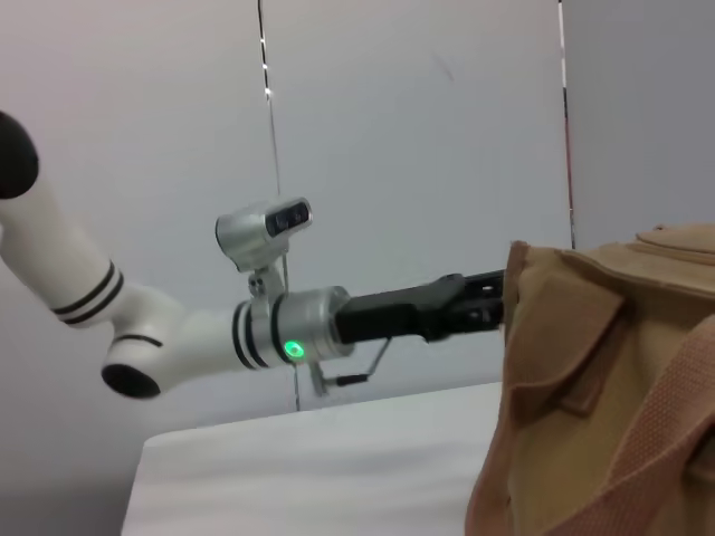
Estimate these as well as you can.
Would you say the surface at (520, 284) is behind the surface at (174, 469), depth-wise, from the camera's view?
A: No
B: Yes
A: No
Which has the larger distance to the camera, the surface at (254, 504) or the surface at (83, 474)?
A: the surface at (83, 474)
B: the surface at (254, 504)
A: the surface at (83, 474)
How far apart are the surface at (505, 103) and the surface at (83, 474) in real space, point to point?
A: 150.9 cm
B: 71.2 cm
B: 71.2 cm
